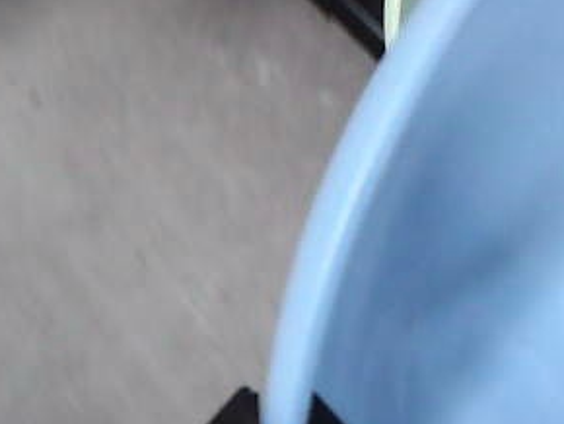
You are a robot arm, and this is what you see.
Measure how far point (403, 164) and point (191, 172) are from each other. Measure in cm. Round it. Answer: 34 cm
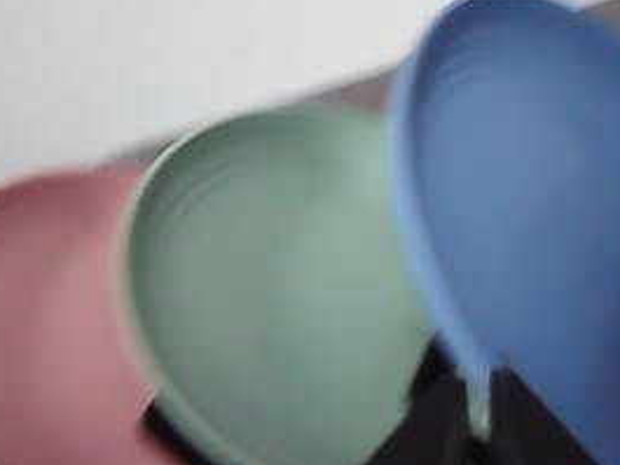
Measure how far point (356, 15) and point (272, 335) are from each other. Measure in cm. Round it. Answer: 43 cm
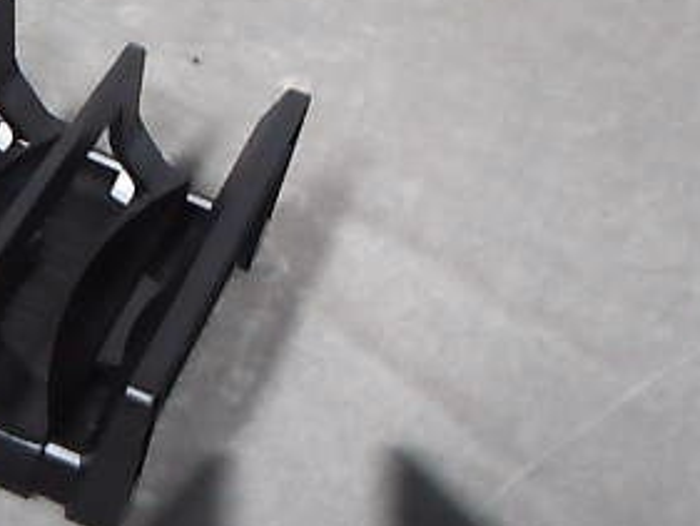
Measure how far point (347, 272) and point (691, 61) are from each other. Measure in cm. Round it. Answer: 23 cm
